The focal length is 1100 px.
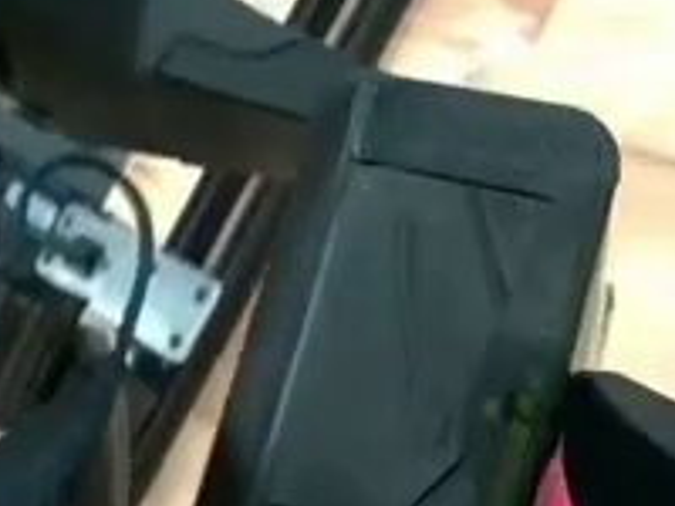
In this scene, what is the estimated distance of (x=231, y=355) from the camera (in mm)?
626

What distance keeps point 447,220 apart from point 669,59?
0.439 m

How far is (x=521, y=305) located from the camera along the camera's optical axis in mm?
103

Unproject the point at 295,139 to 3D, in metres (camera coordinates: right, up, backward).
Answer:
(-0.006, 0.015, -0.150)

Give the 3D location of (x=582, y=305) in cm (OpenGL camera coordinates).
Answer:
(2.2, -0.5, -10.3)

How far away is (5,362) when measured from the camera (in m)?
0.531

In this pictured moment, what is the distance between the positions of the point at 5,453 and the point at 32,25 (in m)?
0.074

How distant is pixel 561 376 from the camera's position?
10.3 centimetres

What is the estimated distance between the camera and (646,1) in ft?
1.760

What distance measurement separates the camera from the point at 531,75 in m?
0.563

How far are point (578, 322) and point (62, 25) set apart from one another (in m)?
0.077

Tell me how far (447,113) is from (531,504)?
38 mm

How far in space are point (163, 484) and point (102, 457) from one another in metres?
0.546

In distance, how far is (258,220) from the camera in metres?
0.640

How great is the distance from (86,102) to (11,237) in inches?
18.64

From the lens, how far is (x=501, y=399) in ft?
0.332

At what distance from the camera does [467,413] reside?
10.1cm

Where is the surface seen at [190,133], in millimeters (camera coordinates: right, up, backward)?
(-22, 17, -159)
